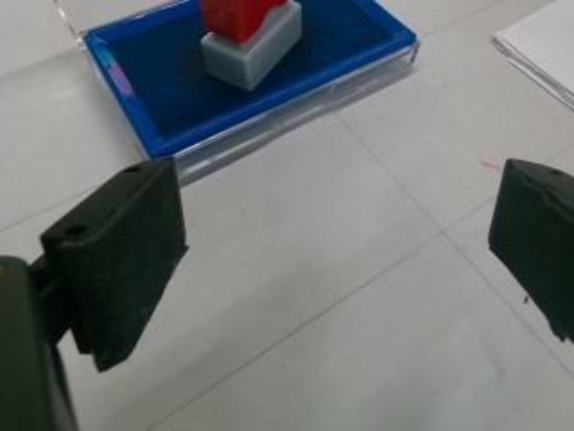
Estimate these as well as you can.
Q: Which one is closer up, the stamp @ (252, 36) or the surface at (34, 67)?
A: That's the stamp @ (252, 36).
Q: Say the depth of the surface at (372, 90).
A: Maybe 18.4 centimeters.
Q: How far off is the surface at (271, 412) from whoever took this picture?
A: Somewhere near 12.0 centimeters.
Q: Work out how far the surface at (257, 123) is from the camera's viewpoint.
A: 16.3 centimeters or so.
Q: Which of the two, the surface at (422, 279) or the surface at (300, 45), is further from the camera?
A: The farther one is the surface at (300, 45).
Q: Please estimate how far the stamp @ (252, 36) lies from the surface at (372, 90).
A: It's about 6.2 centimeters.
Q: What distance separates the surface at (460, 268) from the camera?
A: That's 14.0 centimeters.
